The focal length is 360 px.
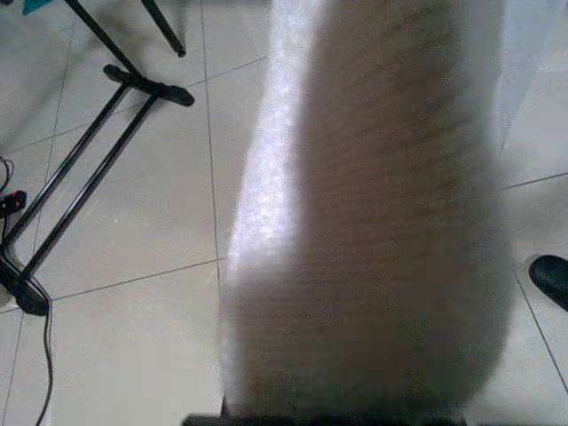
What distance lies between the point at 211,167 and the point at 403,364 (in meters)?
0.837

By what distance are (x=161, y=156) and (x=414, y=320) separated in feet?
3.048

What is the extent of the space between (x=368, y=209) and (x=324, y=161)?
0.058 ft

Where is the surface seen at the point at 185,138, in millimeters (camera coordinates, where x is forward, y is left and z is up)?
(923, 260, 187)

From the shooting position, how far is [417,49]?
0.080m

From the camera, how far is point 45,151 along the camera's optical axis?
103.6 cm

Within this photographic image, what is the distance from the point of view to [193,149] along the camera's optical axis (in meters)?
0.902

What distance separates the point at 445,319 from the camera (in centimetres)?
7.3

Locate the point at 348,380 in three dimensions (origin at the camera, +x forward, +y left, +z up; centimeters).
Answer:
(6.9, -1.2, -3.2)

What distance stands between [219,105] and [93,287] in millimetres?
535

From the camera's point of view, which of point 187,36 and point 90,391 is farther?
point 187,36

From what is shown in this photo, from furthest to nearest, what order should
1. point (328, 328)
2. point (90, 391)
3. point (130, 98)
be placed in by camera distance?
point (130, 98), point (90, 391), point (328, 328)

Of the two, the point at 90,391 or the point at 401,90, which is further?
the point at 90,391

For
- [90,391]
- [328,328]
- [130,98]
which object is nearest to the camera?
[328,328]

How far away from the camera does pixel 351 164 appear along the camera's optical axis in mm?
87

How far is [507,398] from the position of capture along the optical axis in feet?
1.876

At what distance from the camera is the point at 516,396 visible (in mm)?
570

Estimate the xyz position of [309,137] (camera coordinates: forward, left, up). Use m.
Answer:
(0.091, -0.006, 0.019)

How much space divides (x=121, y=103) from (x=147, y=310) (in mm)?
606

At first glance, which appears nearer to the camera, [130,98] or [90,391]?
[90,391]

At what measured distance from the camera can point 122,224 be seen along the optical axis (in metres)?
0.874

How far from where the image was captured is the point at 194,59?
3.348ft
